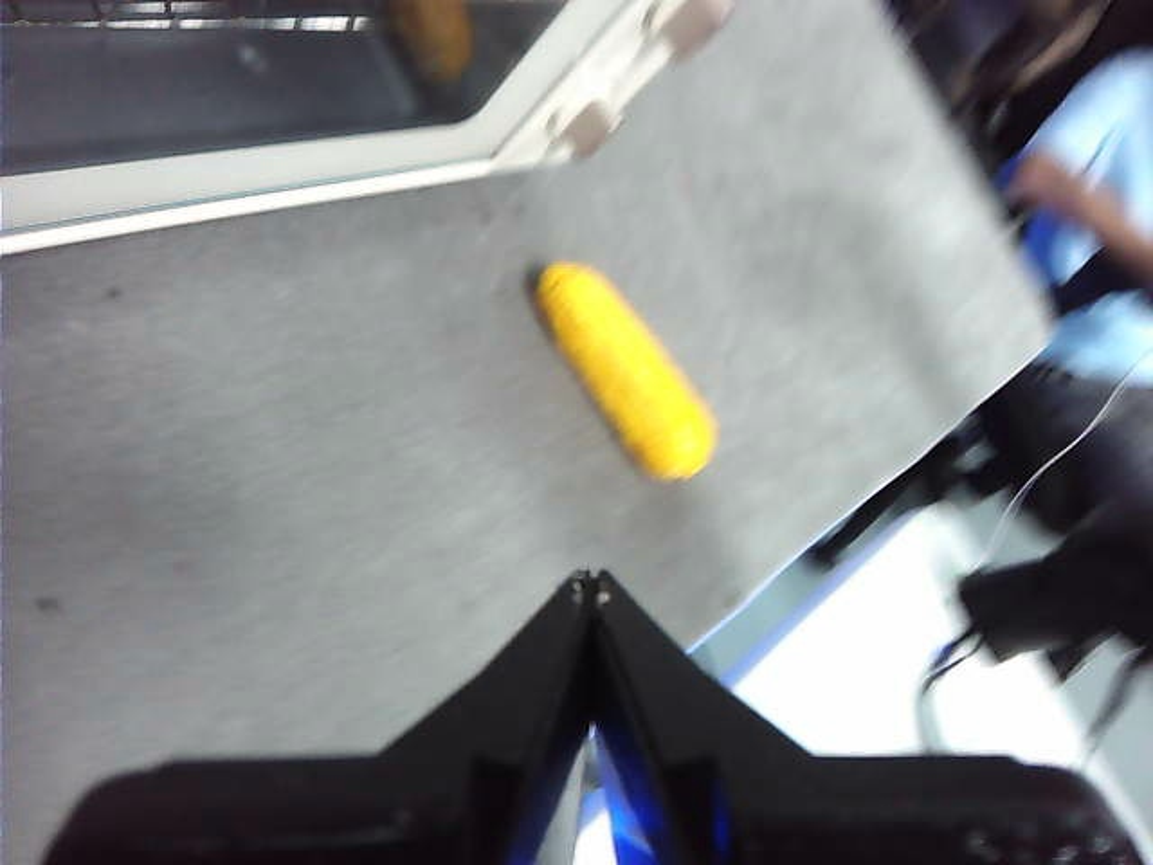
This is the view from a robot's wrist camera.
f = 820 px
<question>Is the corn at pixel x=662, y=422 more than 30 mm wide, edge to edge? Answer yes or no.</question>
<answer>yes</answer>
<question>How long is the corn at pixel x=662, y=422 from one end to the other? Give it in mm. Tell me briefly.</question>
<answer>135 mm, roughly.</answer>
